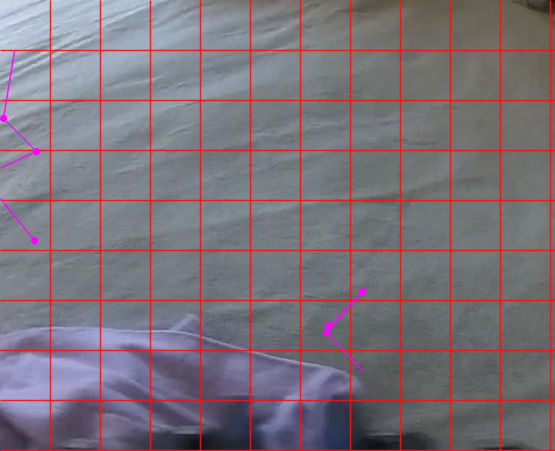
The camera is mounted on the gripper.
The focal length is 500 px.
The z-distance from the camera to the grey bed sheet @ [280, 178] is 256 millimeters.
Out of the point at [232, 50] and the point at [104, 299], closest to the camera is the point at [104, 299].
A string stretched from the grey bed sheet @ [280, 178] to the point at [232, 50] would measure 182 millimeters.
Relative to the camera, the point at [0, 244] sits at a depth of 255 millimeters.
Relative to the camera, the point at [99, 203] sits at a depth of 265 millimeters.
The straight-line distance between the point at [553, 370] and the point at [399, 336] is 60 millimeters.
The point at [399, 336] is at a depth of 176 millimeters.
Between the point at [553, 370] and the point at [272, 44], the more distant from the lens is the point at [272, 44].
